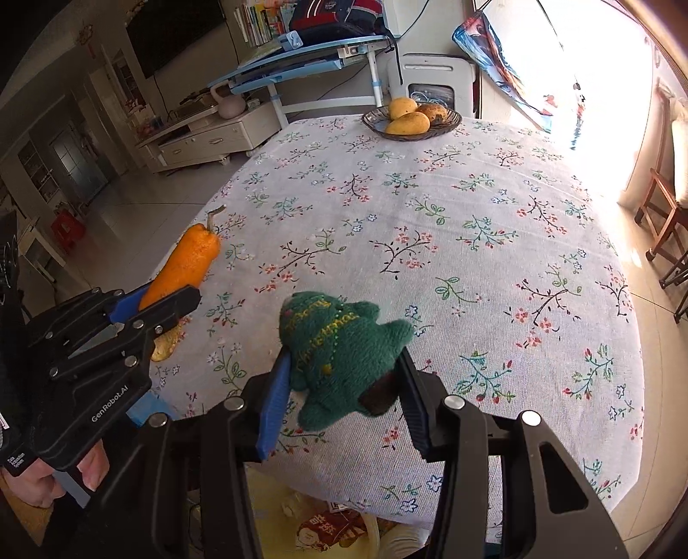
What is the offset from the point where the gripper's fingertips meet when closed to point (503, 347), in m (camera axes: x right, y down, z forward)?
(0.096, -0.001, 0.009)

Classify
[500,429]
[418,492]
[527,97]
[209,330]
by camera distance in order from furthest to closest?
[527,97] → [209,330] → [418,492] → [500,429]

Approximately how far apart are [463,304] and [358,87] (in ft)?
4.504

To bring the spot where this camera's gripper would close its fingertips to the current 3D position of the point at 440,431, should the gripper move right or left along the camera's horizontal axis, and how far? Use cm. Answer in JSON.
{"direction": "right", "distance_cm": 2.7}

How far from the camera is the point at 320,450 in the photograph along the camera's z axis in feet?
0.417

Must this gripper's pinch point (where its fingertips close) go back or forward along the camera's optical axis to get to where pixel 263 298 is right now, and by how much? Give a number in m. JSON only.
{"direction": "forward", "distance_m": 0.073}

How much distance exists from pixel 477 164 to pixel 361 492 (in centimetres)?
32.4

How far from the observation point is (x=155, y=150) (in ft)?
5.394

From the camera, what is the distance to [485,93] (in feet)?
2.315

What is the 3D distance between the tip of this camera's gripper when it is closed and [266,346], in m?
0.072

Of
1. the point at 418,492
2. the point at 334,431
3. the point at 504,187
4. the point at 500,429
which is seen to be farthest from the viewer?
the point at 504,187

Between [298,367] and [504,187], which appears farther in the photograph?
[504,187]

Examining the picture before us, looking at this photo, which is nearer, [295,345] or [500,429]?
[500,429]

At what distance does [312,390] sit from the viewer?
0.328 ft

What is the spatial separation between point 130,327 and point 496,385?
20.5 centimetres

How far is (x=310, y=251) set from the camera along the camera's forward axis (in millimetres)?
222

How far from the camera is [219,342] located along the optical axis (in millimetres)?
183

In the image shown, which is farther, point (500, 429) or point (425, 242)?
point (425, 242)

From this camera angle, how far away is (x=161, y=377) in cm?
17.3

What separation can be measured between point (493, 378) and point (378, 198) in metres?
0.191

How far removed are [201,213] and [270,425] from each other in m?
0.320

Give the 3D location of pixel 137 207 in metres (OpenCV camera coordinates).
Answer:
(-1.738, -0.685, 1.640)

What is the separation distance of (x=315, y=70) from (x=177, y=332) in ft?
3.247

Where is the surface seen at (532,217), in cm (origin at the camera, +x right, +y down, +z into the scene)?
(17.5, -6.7, 19.4)

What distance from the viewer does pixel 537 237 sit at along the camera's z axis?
180 mm

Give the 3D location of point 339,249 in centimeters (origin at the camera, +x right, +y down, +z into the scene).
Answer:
(-0.4, -3.3, 21.7)

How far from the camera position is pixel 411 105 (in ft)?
1.080
